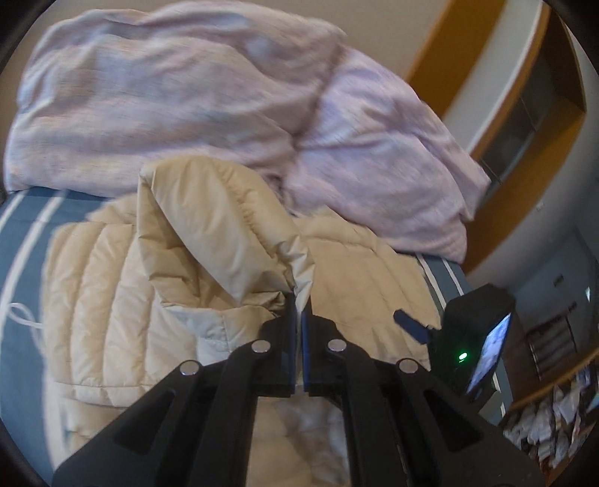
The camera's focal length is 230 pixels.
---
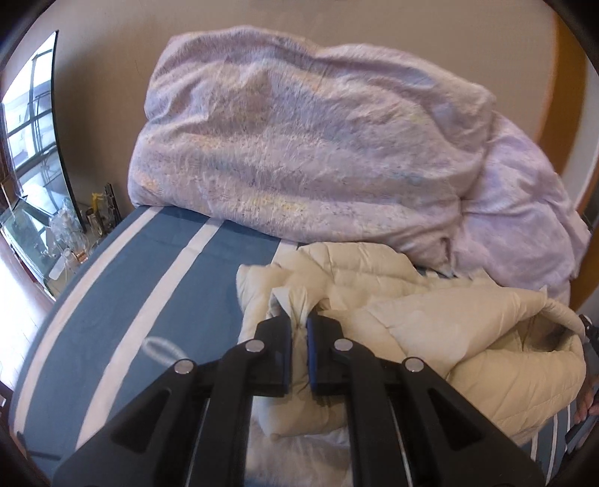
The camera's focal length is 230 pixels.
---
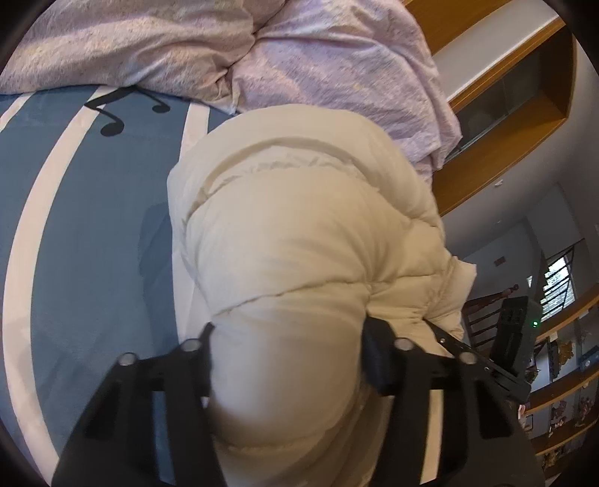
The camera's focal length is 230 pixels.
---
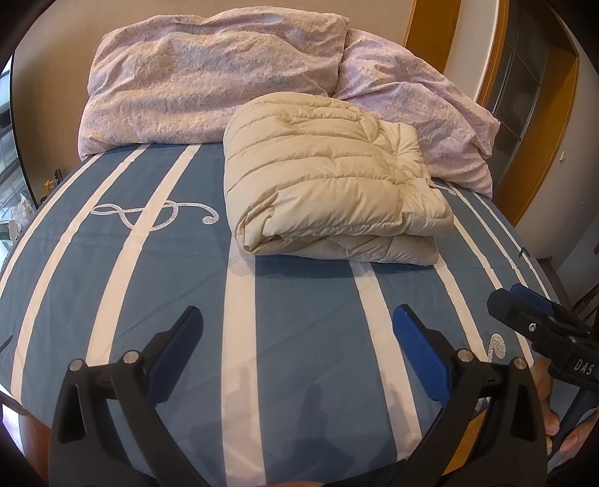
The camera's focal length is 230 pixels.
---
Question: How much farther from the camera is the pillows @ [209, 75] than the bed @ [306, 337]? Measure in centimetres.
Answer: roughly 16.9 cm

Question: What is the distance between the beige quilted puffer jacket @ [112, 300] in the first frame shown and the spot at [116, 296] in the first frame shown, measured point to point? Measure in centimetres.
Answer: roughly 0.7 cm

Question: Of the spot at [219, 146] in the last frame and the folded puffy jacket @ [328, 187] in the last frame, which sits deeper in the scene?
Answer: the spot at [219, 146] in the last frame

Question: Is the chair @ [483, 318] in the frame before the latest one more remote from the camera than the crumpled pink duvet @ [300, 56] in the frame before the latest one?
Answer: yep

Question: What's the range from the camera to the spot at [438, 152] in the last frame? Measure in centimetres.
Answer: roughly 47.0 cm

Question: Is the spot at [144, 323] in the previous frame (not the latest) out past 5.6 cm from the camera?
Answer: yep

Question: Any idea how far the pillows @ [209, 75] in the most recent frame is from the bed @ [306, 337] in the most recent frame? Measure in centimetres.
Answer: roughly 49.4 cm

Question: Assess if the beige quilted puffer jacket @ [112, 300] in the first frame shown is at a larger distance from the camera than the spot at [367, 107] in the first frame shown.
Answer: nope

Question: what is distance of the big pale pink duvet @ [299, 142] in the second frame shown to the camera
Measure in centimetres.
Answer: roughly 30.7 cm

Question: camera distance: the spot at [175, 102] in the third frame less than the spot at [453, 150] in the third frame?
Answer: yep

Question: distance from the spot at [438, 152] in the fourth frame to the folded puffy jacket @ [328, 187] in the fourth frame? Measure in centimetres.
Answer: roughly 46.9 cm

